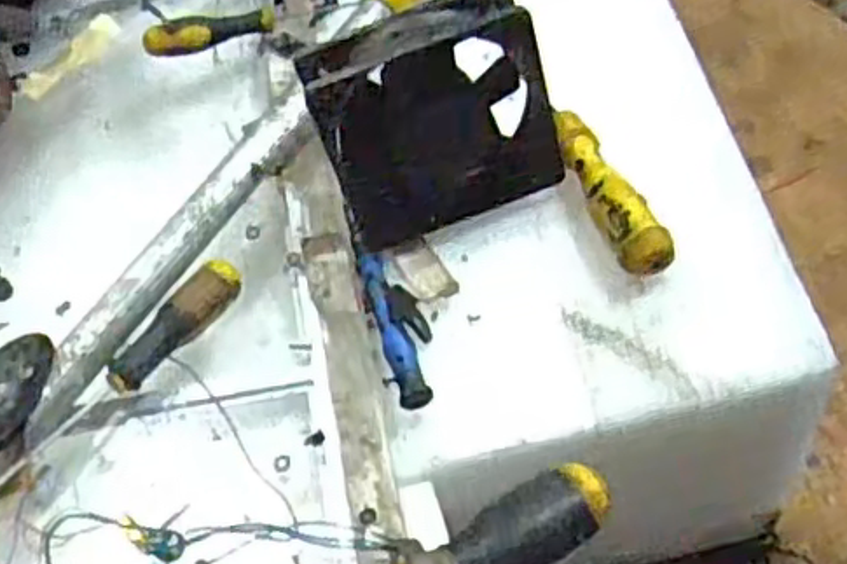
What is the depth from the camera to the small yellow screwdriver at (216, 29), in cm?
63.8
